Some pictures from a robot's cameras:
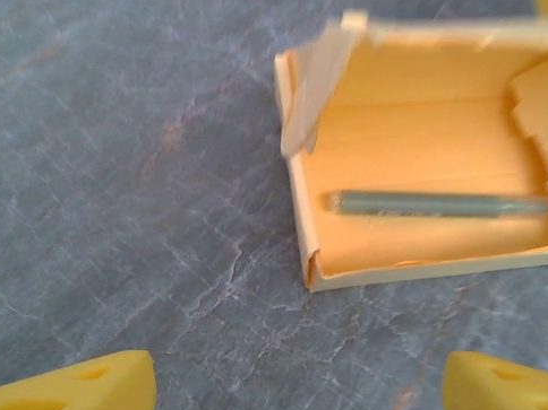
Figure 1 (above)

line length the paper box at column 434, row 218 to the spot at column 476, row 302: 43 mm
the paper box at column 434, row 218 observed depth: 212 mm
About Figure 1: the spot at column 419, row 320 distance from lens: 192 mm
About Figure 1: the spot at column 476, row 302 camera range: 195 mm
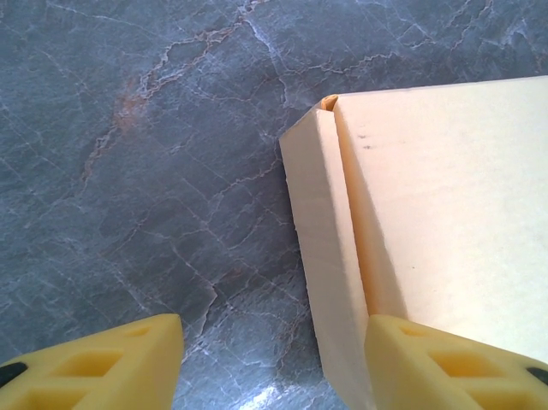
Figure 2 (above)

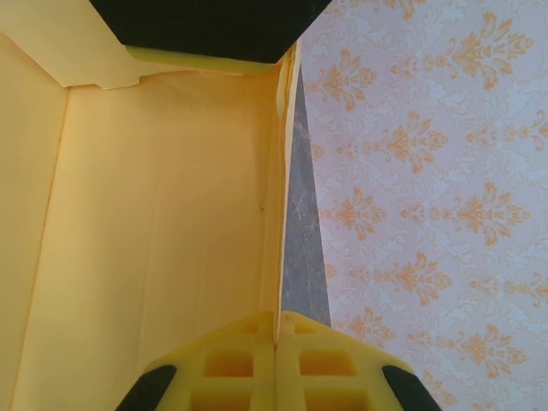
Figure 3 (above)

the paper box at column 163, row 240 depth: 159 mm
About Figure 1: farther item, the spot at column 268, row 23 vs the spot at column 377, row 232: The spot at column 268, row 23
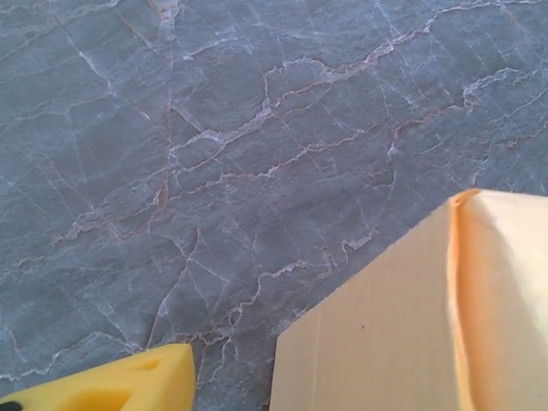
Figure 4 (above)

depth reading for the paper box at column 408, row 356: 65 mm
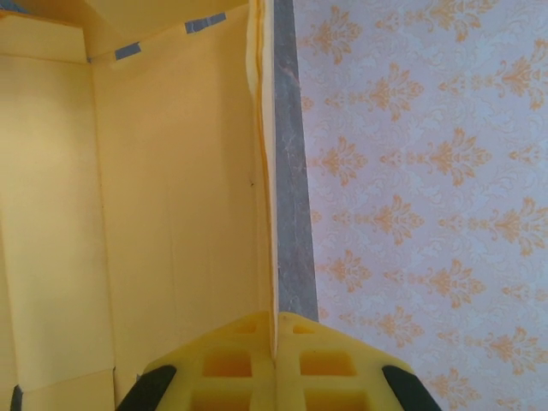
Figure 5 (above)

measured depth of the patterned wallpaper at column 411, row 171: 371 mm
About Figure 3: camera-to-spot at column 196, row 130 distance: 162 mm
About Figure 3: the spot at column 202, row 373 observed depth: 63 mm
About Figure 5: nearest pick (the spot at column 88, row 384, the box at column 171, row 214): The box at column 171, row 214
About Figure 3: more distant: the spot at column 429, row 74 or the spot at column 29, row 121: The spot at column 429, row 74
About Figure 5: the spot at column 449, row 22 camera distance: 320 mm
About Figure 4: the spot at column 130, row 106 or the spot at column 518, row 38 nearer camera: The spot at column 130, row 106
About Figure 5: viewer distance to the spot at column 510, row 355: 368 mm
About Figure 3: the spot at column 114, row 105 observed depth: 166 mm
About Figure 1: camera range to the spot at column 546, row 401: 68 mm
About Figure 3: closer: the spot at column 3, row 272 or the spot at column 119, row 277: The spot at column 3, row 272
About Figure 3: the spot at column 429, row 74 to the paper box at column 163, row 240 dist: 277 mm
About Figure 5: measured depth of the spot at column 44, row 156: 155 mm
